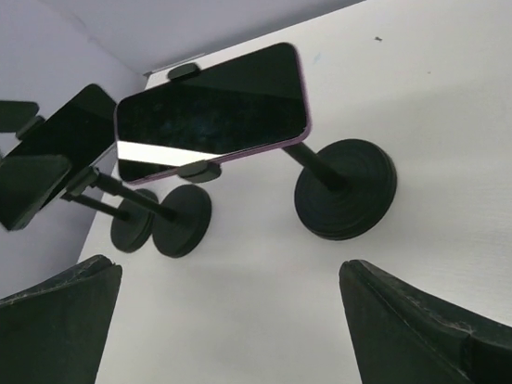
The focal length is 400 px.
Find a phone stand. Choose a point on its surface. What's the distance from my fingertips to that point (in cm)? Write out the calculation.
Where the fingertips would meet: at (228, 266), depth: about 14.9 cm
Phone stand: at (346, 185), depth: about 41.1 cm
Forward = object depth - fingertip depth = 41.1 - 14.9 = 26.2 cm
Right of the fingertips: about 11.7 cm
Down from the fingertips: about -5.0 cm
Straight-line distance = sqrt(forward^2 + right^2 + down^2) = sqrt(26.2^2 + 11.7^2 + (-5.0)^2) = 29.1 cm
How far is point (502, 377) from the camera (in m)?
0.061
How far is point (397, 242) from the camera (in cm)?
37.0
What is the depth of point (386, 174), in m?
0.389
